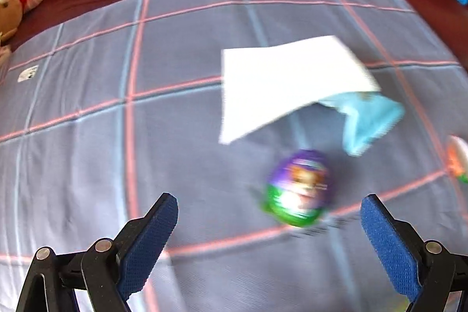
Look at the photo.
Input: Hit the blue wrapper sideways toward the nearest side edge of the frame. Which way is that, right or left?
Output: right
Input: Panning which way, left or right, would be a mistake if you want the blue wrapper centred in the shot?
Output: left
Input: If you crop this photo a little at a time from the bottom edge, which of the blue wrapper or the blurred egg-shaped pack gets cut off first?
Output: the blurred egg-shaped pack
